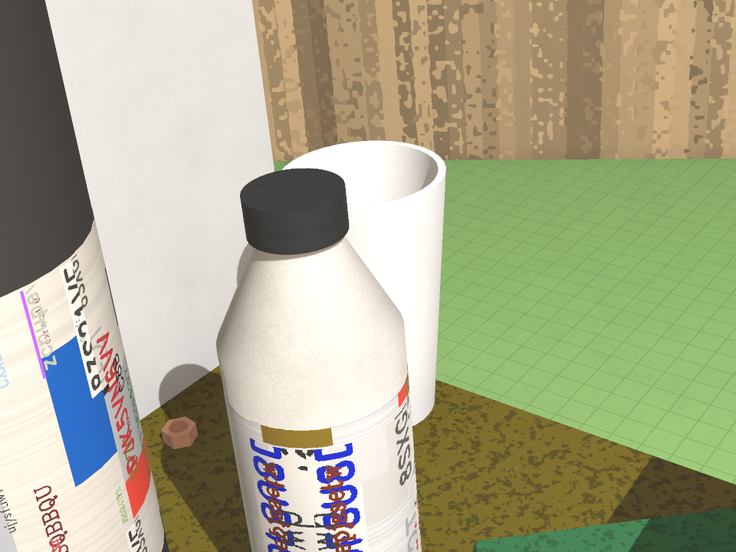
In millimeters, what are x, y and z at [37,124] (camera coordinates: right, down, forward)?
(-81, -37, 265)

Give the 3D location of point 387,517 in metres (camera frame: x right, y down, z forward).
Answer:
(0.006, 0.075, 0.337)

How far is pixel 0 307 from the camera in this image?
0.268 metres

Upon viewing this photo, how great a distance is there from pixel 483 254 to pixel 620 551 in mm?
2080

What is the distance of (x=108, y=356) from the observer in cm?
30.6

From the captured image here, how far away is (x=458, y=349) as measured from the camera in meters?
2.079

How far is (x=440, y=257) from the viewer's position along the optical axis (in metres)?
0.437

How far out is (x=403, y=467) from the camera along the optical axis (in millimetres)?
338

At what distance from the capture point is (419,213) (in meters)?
0.409

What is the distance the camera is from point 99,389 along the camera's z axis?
0.302 m

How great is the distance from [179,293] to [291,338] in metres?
0.190

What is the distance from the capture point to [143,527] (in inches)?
13.14

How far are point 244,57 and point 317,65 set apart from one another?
2381 millimetres

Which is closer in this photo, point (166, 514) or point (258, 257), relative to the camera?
point (258, 257)

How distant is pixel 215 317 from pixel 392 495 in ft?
0.639

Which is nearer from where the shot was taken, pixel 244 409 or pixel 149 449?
pixel 244 409

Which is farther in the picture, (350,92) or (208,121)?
(350,92)
